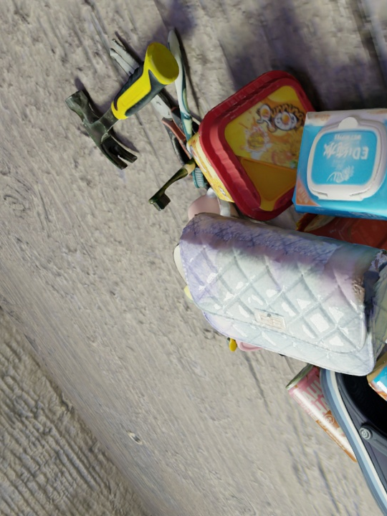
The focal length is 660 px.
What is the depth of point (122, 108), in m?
0.803
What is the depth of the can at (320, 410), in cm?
93.8
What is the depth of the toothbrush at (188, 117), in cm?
75.1
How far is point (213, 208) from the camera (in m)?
0.747
